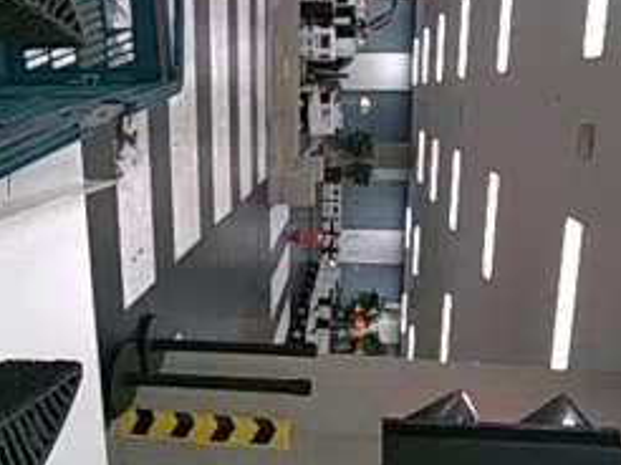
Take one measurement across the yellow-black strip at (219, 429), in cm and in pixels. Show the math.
Physical span: about 78.2 cm
Edge pixels: (119, 425), (288, 433)
Apparent span = sqrt((288 - 119)^2 + (433 - 425)^2) = 169 px
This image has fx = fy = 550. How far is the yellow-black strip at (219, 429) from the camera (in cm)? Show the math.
Depth = focal length * physical span / apparent span = 550 * 78.2 / 169 = 254.5 cm
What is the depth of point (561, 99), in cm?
437.2
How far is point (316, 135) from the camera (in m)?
9.294
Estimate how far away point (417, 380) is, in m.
2.879
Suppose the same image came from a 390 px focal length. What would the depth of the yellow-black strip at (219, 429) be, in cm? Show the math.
Depth = focal length * physical span / apparent span = 390 * 78.2 / 169 = 180.5 cm
